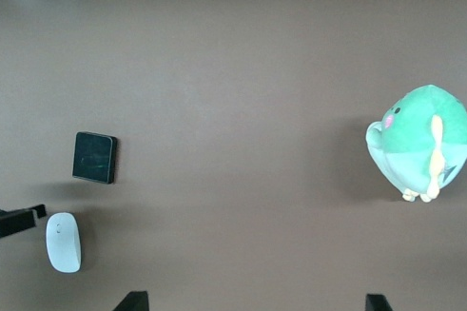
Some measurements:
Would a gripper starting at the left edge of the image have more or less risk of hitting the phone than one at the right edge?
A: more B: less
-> A
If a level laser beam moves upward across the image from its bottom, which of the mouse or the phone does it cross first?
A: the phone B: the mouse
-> B
